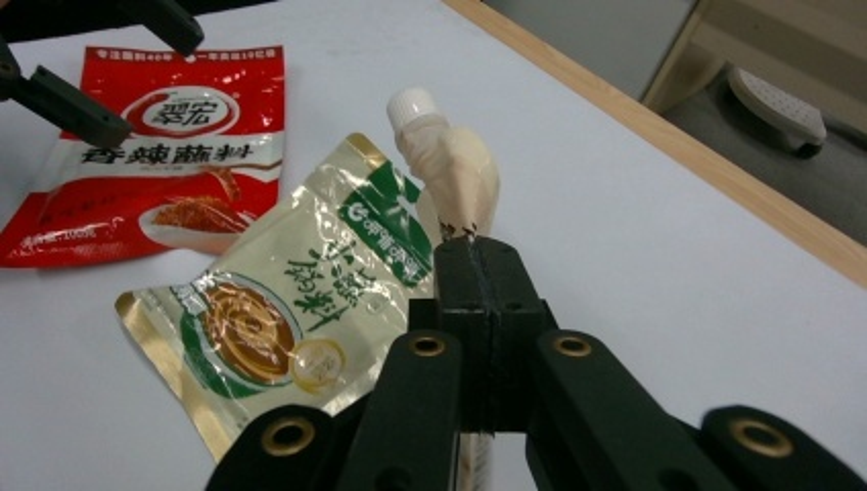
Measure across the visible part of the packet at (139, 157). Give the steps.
Actual span ≈ 15.6 cm
Edge pixels: (50, 157), (281, 157)
Span in pixels = 281 − 50 = 231 px
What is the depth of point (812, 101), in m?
1.125
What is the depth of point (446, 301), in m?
0.080
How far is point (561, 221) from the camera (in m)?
0.337
